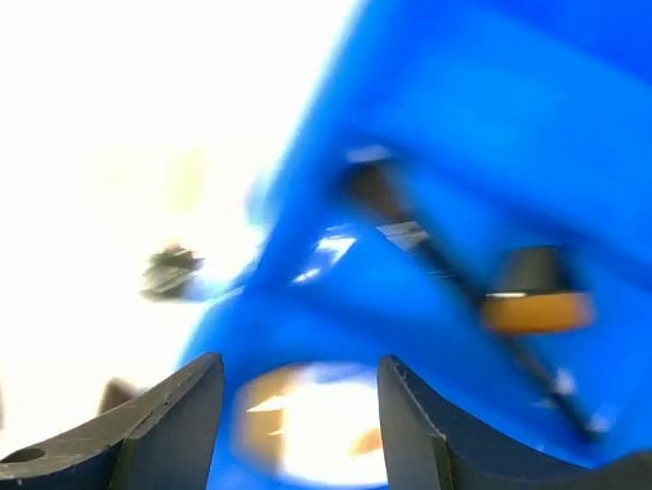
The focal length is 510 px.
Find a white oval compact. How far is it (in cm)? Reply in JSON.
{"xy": [326, 421], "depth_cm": 23.2}
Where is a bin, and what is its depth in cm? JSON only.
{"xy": [539, 137], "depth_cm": 23.7}
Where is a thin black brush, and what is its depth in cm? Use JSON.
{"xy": [461, 285], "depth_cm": 24.3}
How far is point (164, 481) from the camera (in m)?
0.096
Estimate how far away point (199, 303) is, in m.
0.265
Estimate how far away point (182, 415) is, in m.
0.109
